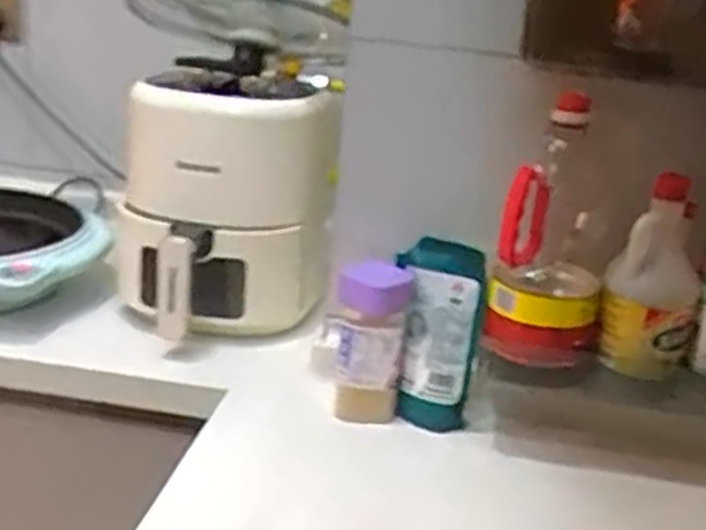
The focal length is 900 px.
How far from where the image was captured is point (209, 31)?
1.085 metres

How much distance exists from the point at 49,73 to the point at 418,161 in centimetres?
74.2

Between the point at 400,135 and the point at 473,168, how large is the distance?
102 mm

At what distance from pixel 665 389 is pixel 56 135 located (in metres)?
1.019

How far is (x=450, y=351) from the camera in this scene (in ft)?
2.897

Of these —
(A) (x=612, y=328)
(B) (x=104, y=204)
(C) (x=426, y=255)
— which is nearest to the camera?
(A) (x=612, y=328)

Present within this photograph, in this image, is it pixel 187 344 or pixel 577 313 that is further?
pixel 187 344

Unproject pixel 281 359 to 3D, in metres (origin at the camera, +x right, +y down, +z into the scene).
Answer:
(-0.081, 0.107, 1.019)

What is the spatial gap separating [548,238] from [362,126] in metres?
0.238

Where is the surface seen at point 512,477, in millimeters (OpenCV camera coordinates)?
(154, 205, 861)

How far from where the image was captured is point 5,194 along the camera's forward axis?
135.8 cm

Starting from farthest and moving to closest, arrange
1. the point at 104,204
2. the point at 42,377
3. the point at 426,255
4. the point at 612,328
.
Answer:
the point at 104,204 → the point at 42,377 → the point at 426,255 → the point at 612,328

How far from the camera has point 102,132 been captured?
1.371 metres

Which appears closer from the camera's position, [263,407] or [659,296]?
[659,296]

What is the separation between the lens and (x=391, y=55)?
909 millimetres

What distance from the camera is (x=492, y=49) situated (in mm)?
809

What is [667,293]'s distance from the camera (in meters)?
0.797

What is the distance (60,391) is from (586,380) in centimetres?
58.8

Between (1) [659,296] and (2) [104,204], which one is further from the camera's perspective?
(2) [104,204]

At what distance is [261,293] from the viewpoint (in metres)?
1.061

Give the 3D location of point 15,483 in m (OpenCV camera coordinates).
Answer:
(-0.397, 0.257, 1.063)

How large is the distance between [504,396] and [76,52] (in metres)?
0.870

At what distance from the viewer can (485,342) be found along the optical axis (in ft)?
2.856
